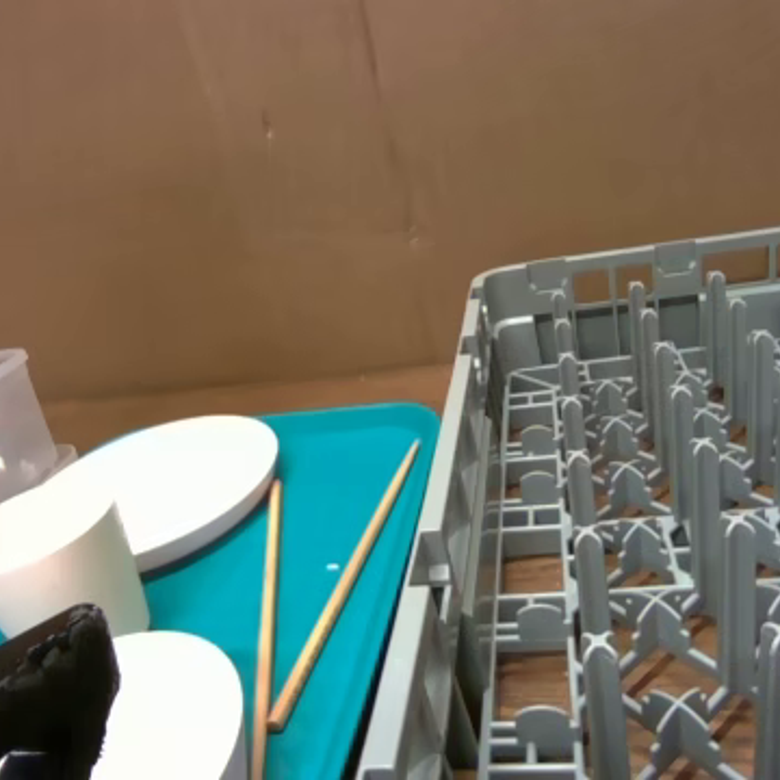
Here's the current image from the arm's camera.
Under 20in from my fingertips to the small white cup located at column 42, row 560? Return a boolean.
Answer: True
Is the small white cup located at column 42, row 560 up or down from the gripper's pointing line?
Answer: Down
